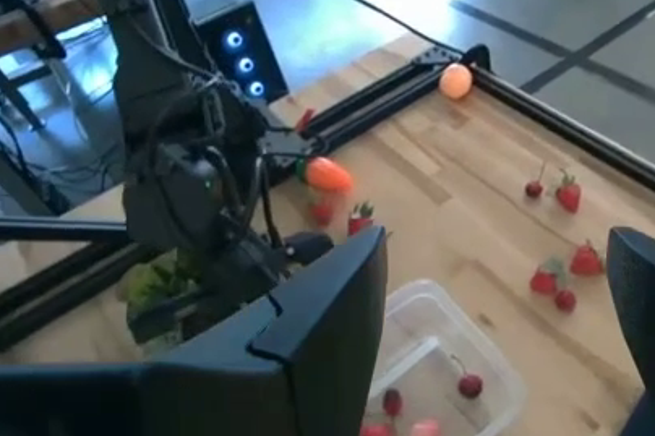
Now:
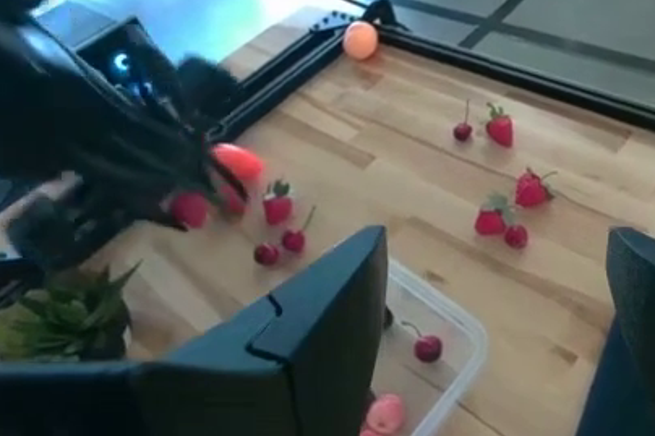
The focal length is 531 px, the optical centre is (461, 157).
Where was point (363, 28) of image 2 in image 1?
[460, 70]
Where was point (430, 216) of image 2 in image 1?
[491, 263]
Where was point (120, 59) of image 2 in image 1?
[233, 36]
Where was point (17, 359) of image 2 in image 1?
[140, 315]
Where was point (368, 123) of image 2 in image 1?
[450, 163]
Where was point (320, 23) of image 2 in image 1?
[421, 56]
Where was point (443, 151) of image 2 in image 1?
[513, 204]
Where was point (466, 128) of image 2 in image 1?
[537, 187]
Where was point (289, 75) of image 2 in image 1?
[387, 102]
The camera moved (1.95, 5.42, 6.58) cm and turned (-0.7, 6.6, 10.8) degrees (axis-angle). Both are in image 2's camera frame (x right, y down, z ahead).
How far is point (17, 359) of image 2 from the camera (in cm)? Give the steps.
Match in image 1: (140, 315)
Lens distortion: too large to triangulate
Depth by eye ≈ 45.3 cm
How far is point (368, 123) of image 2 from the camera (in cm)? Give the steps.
Match in image 1: (450, 163)
Lens distortion: small
With the camera's turn undone = (450, 163) rotated by (0.7, -6.6, -10.8) degrees = (389, 164)
Disparity in y = 164 - 123 = 41 px
Pixels from centre = 164 - 157 = 7 px
Depth = (focal length * move down - pixels from centre * move ahead) / disparity = (531 * 5.42 - 7 * 6.58) / 41 = (2878.02 - 46.06) / 41 = 2831.96 / 41 = 69.1 cm
